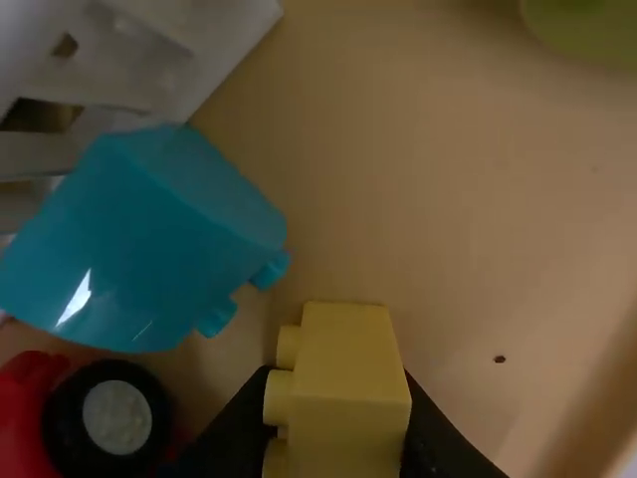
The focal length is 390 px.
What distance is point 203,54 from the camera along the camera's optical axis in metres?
0.070

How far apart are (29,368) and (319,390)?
0.216 ft

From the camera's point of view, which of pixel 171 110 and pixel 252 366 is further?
pixel 252 366

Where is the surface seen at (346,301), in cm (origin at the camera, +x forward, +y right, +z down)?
(9.1, 0.5, 1.4)

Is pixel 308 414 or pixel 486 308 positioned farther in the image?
pixel 486 308

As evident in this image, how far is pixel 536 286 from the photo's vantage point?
0.286 feet

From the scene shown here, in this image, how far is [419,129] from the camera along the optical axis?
3.07 inches

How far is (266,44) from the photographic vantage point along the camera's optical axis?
75 millimetres

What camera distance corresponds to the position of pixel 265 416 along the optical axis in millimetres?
67

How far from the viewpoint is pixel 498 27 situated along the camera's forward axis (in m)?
0.071

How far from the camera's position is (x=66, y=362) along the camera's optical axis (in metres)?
0.088

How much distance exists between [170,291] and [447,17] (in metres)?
0.070

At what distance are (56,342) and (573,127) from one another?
0.427 feet

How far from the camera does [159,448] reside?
0.091m

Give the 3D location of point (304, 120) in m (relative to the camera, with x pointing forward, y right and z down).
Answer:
(0.079, -0.005, -0.025)
